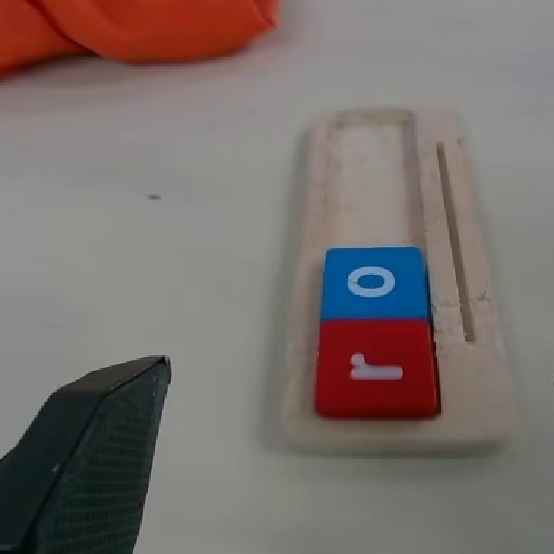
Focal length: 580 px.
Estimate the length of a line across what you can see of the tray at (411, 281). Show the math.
True span ≈ 6.3 cm
Opposite edges: (291, 281), (491, 281)
Apparent span = 491 - 291 = 200 px
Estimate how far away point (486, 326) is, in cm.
16.5
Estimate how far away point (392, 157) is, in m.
0.231
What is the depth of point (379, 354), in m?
0.155
